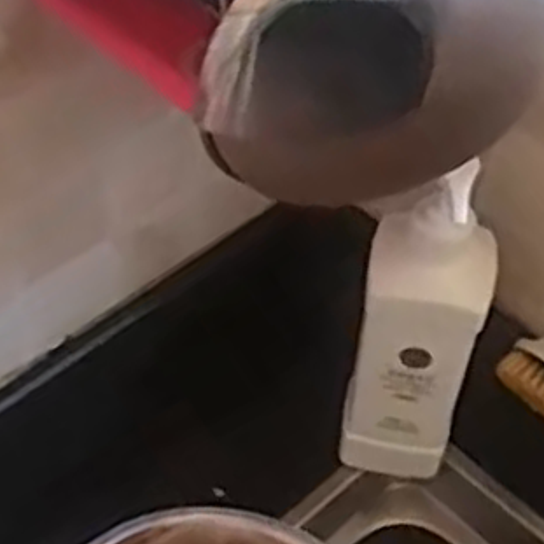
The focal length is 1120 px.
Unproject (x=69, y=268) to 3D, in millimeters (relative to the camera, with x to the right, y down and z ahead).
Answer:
(-134, -2, 742)

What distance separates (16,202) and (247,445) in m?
0.284

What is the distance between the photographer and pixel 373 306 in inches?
28.41

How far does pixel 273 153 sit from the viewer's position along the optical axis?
1.585ft

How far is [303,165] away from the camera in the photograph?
1.629 feet

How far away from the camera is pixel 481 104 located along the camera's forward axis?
0.509 metres

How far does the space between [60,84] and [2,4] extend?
0.284ft

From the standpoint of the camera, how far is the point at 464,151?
534 mm

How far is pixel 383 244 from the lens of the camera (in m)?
0.733

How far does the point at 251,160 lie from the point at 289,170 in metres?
0.022

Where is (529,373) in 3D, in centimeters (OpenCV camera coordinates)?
(17.9, 7.1, 77.1)

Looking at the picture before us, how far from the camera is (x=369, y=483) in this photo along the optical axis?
871 mm

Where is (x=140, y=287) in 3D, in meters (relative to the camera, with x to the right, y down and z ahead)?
(-0.095, 0.012, 0.814)

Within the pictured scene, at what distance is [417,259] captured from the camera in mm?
707

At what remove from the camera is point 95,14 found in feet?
1.737

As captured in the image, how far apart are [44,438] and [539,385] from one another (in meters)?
0.350
